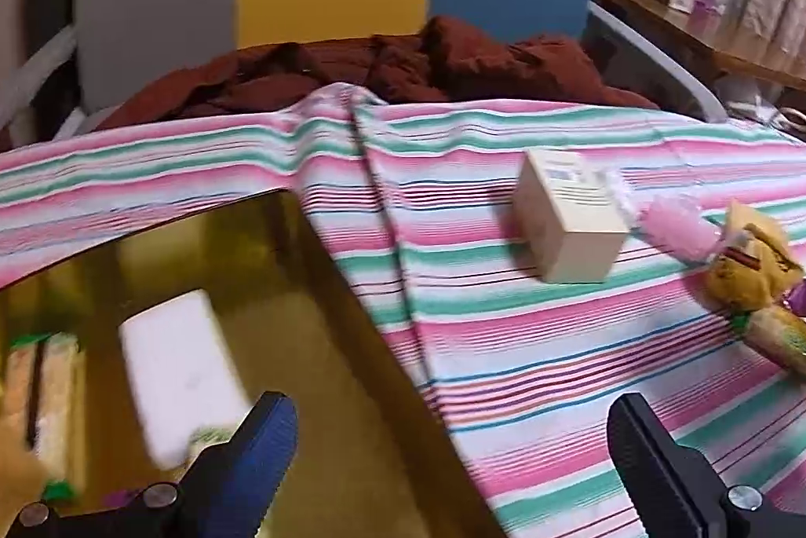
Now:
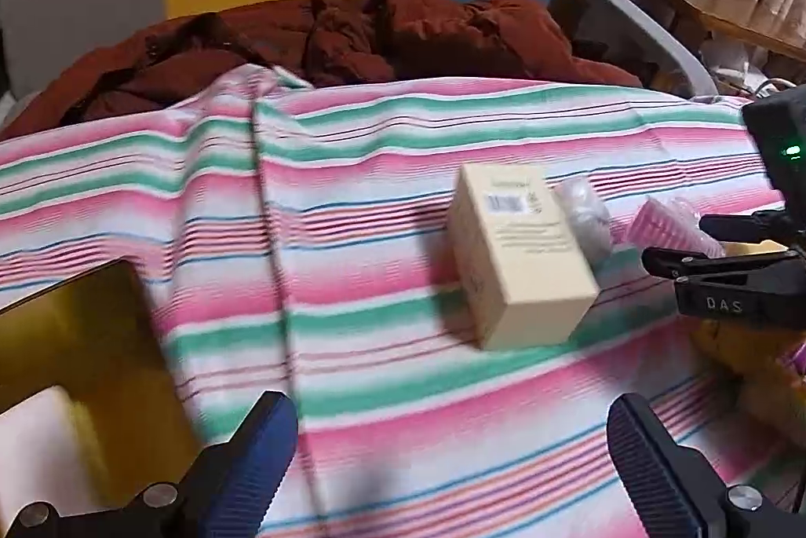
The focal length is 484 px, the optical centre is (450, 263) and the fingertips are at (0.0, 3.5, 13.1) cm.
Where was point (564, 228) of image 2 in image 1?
[604, 192]
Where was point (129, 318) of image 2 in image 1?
[263, 246]
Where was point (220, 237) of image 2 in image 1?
[337, 198]
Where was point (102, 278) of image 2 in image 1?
[247, 207]
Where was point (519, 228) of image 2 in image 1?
[571, 189]
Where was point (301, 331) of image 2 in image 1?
[410, 259]
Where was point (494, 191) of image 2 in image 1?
[551, 166]
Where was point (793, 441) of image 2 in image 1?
[792, 368]
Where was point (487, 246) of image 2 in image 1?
[548, 199]
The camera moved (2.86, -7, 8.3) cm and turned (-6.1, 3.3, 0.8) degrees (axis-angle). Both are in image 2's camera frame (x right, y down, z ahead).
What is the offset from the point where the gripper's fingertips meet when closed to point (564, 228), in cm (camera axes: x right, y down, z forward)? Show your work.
Same point in image 1: (604, 192)
Lens distortion: small
Without the rotation = (604, 192) rotated by (6.1, -3.3, -0.8) degrees = (575, 138)
Parallax in y = 138 - 228 = -90 px
Pixels from centre = 138 - 263 = -125 px
Depth = (focal length × move down - pixels from centre × move ahead) / parallax = (484 × (-7) - (-125) × 8.3) / (-90) = (-3388 - (-1037.5)) / (-90) = -2350.5 / (-90) = 26.1 cm
Right of the camera ≈ 6.3 cm
Down from the camera ≈ -1.9 cm
Offset = (right, down, depth) - fingertips = (6.3, -1.9, 26.1) - (0.0, 3.5, 13.1) = (6.3, -5.4, 13.0) cm
Between the fingers? no
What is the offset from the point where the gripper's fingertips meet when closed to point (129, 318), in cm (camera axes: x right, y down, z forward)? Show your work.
Same point in image 1: (263, 246)
Lens distortion: too large to triangulate
Estimated depth ≈ 20.7 cm
Right of the camera ≈ -16.4 cm
Down from the camera ≈ 2.8 cm
Offset = (right, down, depth) - fingertips = (-16.4, 2.8, 20.7) - (0.0, 3.5, 13.1) = (-16.4, -0.7, 7.6) cm
Between the fingers? no
